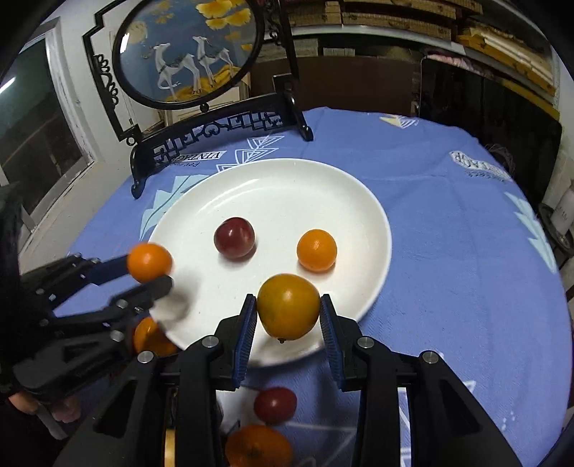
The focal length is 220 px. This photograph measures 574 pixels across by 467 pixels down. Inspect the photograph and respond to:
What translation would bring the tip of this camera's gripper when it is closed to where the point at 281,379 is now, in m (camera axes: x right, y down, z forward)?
(-0.007, 0.070, 0.021)

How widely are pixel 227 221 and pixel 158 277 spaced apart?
88 millimetres

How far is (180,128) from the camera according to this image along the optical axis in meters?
0.372

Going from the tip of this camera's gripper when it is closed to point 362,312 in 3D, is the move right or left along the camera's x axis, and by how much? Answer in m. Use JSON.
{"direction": "right", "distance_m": 0.050}

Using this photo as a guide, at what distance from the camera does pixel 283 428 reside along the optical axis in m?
0.123

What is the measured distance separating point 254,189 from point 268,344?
0.666 ft

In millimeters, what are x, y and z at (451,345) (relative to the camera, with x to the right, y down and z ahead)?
(140, 87, 137)

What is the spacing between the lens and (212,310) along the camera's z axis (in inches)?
7.43

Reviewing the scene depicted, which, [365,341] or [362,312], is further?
[362,312]

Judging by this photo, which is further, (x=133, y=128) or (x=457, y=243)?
(x=133, y=128)

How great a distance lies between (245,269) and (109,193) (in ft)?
4.361

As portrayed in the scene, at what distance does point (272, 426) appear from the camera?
0.410 feet

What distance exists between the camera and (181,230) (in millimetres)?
251

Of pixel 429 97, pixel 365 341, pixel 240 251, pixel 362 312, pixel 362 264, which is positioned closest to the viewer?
pixel 365 341

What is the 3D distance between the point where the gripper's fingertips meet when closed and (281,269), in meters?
0.081

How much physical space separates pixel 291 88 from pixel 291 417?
51.6cm

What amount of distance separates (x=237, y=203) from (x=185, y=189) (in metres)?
0.137

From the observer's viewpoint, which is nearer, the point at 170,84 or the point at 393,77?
the point at 170,84

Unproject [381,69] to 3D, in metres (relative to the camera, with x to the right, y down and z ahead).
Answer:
(0.429, -0.809, 0.719)

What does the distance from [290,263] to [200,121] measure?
366mm

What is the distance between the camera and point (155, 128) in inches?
44.57

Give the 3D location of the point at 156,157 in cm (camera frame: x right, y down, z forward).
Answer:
(-29.5, -19.2, 39.9)

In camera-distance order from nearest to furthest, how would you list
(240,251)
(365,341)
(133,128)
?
1. (365,341)
2. (240,251)
3. (133,128)

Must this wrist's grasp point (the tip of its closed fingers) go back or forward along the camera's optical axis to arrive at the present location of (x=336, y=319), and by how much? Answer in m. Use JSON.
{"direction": "back", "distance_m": 0.035}

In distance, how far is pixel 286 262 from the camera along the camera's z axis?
0.213m

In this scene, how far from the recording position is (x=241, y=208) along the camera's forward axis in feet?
0.894

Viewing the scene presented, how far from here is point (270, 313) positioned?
0.106 m
